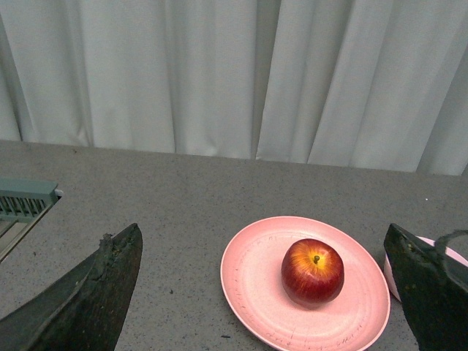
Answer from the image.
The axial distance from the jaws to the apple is 169 mm.
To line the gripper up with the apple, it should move 85 mm to the right and 199 mm down.
